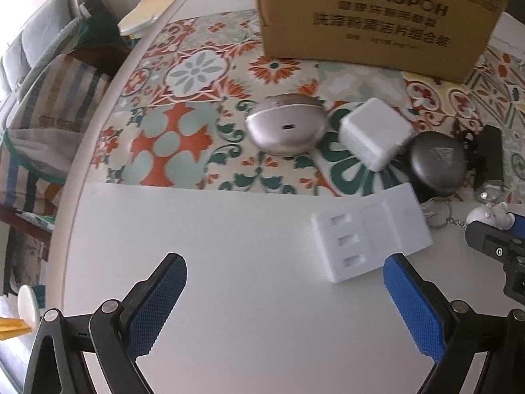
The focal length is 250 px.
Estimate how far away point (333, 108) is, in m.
0.21
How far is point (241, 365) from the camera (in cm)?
13.6
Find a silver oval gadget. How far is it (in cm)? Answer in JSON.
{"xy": [286, 124], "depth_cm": 17.2}
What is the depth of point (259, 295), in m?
0.15
